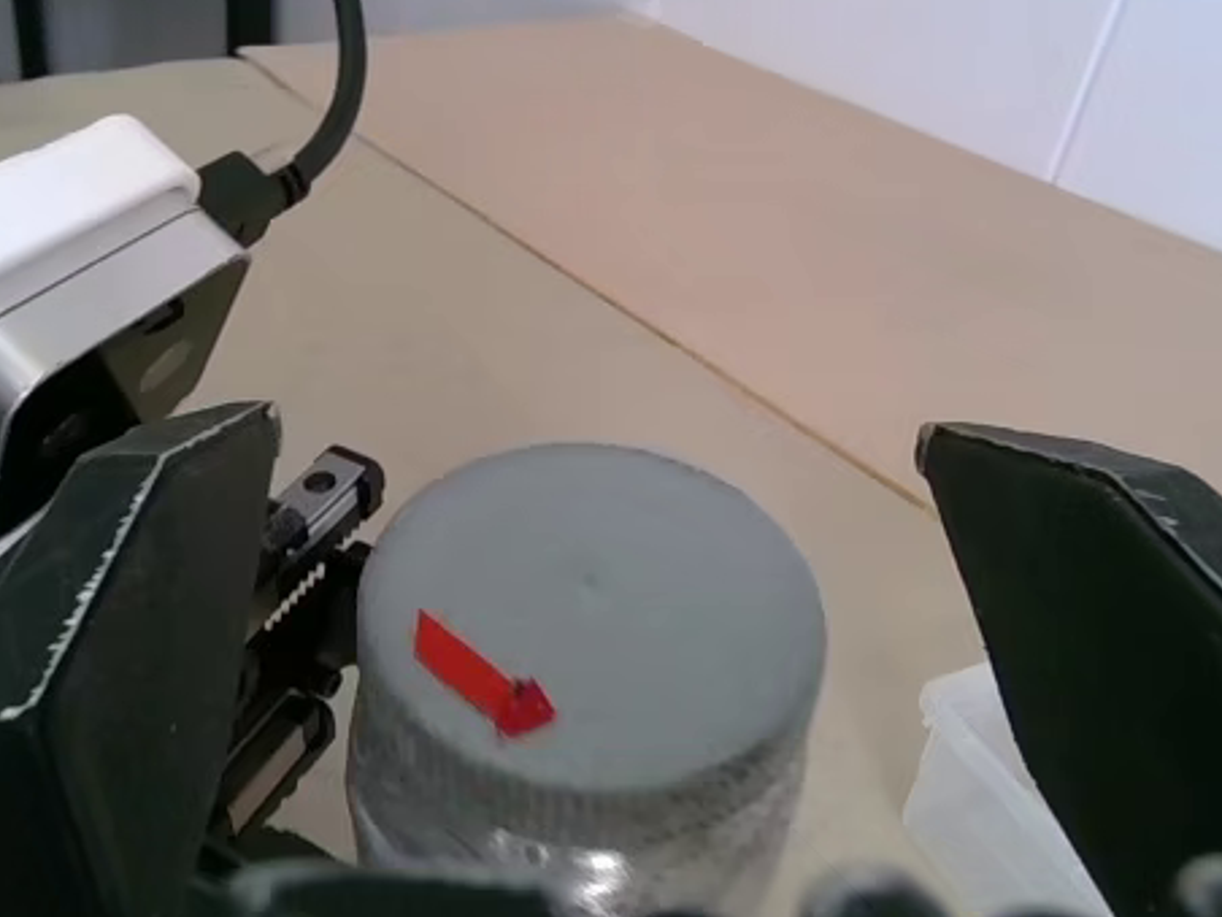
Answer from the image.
How far does the lid seen at column 590, row 637 lie from the point of view of this shot?
(A) 0.09 m
(B) 0.15 m
(A) 0.09 m
To grasp the lid seen at column 590, row 637, what opening width is needed?
(A) 0.04 m
(B) 0.03 m
(A) 0.04 m
